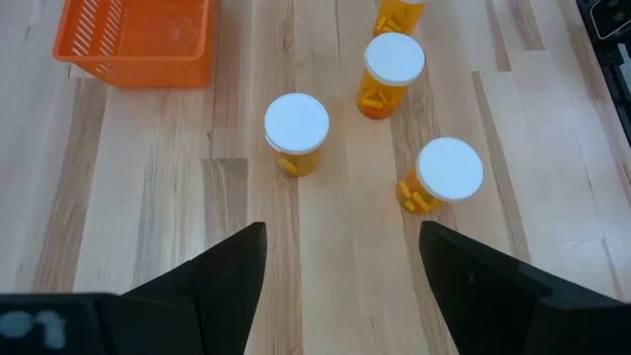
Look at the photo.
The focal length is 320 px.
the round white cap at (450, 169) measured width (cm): 4.4
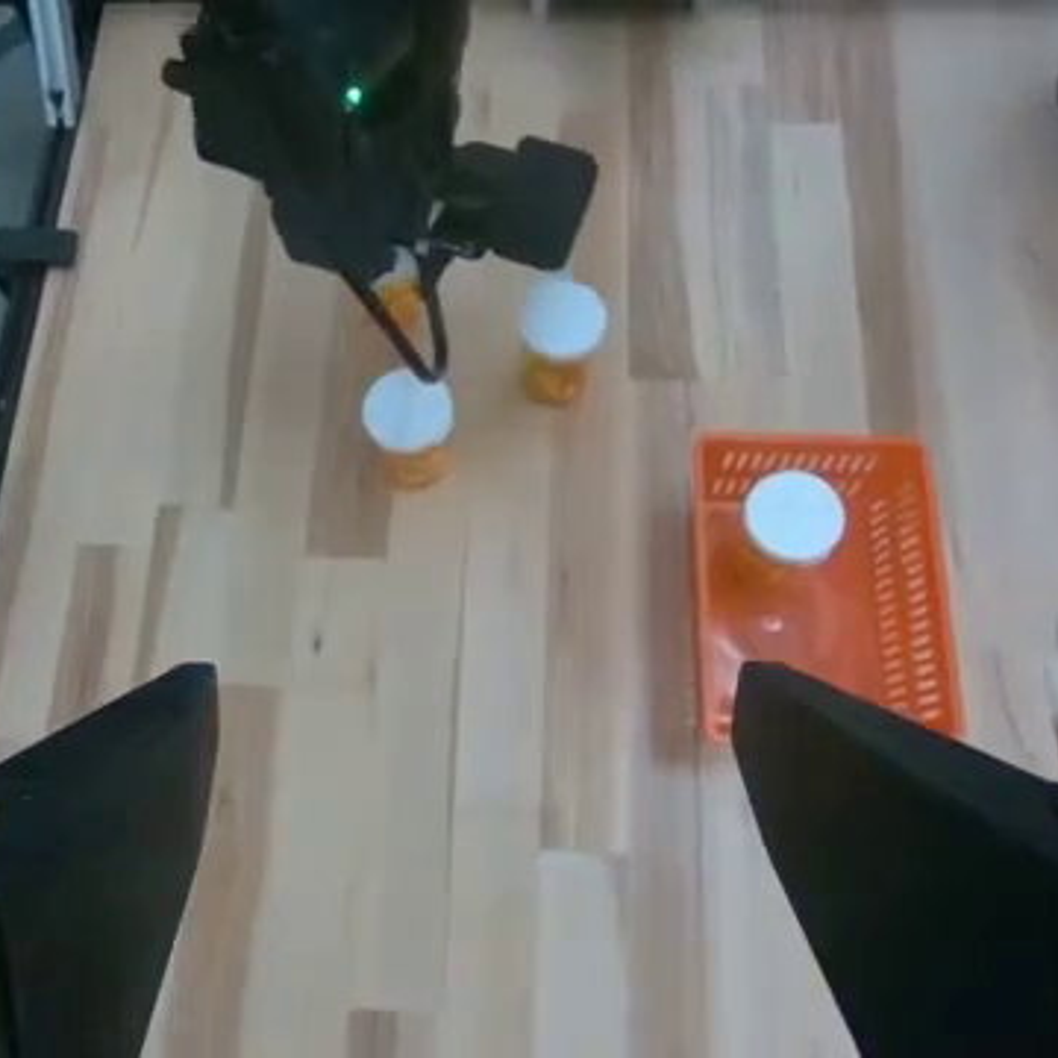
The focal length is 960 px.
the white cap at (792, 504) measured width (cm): 4.6
